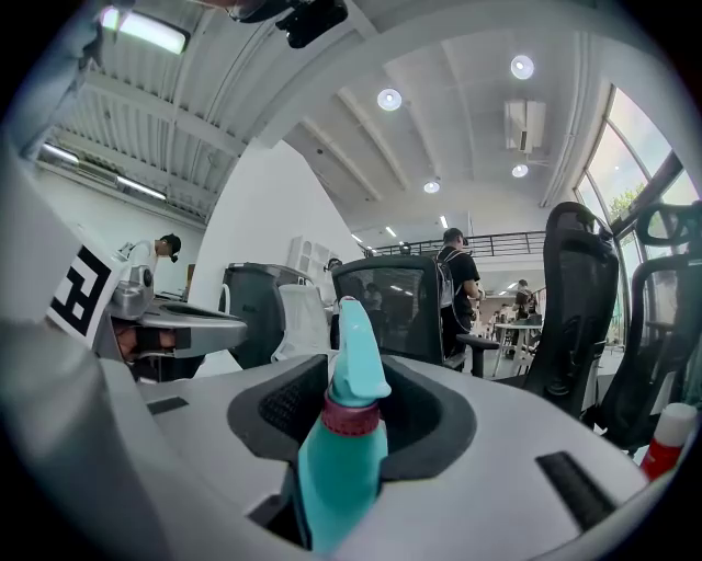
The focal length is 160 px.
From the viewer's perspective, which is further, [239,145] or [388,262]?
[239,145]

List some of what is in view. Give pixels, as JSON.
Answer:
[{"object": "bottle", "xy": [348, 438]}]

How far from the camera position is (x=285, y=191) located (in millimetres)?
2643

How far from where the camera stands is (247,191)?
1345 millimetres

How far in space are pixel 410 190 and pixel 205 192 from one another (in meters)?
6.41

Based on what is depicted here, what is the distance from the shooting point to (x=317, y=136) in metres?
4.20

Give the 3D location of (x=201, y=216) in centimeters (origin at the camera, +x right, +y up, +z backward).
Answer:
(-375.3, 150.9, -315.4)

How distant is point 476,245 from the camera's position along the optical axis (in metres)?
4.31

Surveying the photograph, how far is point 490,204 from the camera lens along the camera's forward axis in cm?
400.3

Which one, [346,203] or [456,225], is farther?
[346,203]

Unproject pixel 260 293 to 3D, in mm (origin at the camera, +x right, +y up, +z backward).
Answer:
(-645, -114, -1080)

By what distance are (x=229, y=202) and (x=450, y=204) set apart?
19.657ft

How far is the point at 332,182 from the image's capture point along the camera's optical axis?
19.840ft

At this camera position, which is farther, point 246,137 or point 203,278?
point 246,137

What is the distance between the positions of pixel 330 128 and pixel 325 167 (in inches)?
55.84

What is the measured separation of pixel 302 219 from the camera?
2.95 m

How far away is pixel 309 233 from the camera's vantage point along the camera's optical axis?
307.2 centimetres

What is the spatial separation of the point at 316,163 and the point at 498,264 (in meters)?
6.61
